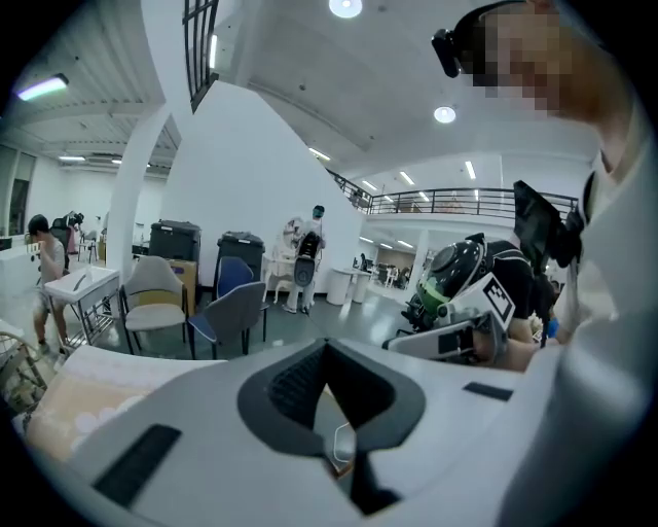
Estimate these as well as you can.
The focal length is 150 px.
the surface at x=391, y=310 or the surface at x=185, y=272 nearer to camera The surface at x=185, y=272.
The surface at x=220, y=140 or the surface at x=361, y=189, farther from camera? The surface at x=361, y=189.
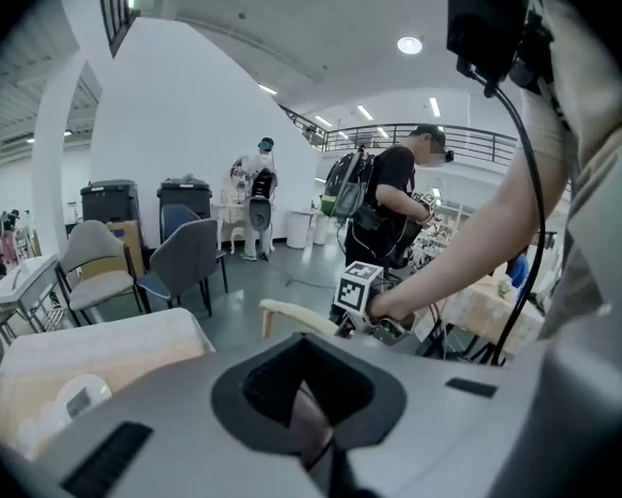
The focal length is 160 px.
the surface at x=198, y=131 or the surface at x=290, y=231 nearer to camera The surface at x=198, y=131.
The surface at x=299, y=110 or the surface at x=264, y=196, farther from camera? The surface at x=299, y=110.
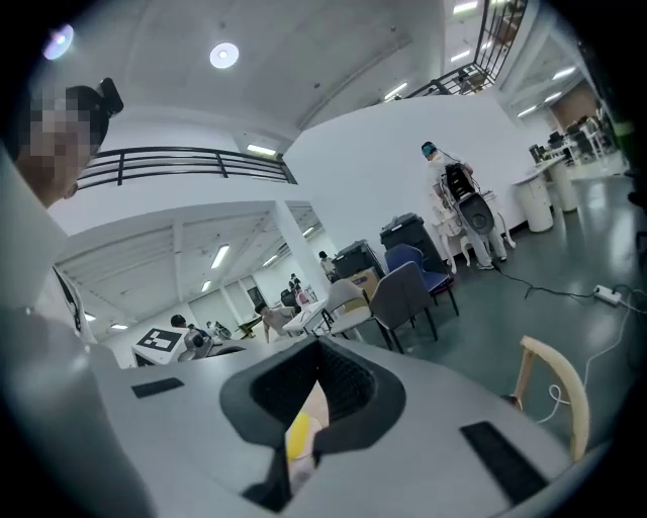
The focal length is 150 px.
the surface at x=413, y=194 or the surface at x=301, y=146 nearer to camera The surface at x=413, y=194.
